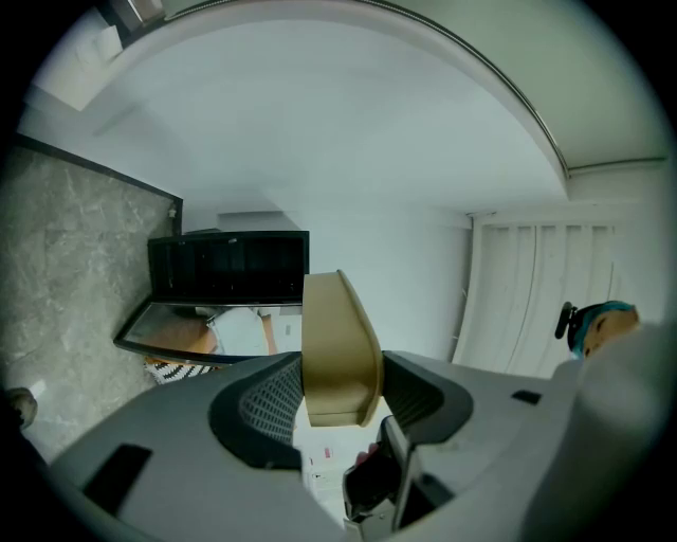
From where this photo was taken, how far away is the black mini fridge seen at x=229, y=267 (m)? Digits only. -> 0.895
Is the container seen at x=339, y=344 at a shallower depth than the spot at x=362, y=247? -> Yes
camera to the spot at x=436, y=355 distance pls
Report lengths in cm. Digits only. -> 170.9
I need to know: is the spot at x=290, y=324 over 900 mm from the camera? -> No
